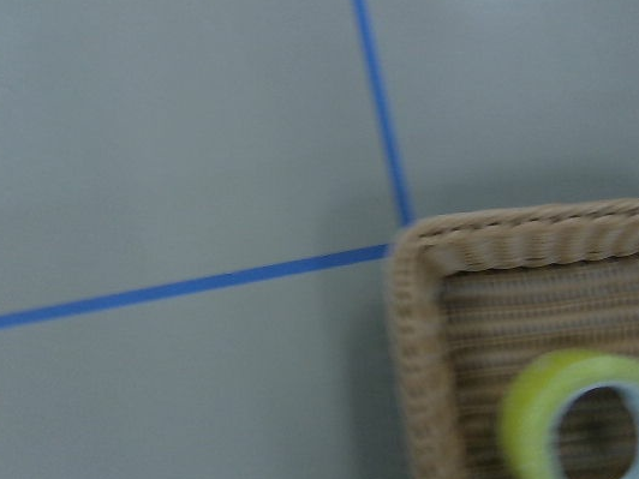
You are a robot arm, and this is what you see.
Determine whether the spot at <203, 147> is positioned farther from the camera than the spot at <420, 400>. Return a boolean.
True
How far away does the spot at <207, 365> sit from the point where this was shot?
Around 39.9 centimeters.
Checking: how far is the spot at <196, 359> from my camera right now?
Around 39.9 centimeters.
How far is the spot at <230, 232> from where the picture was taken?
Around 40.6 centimeters.
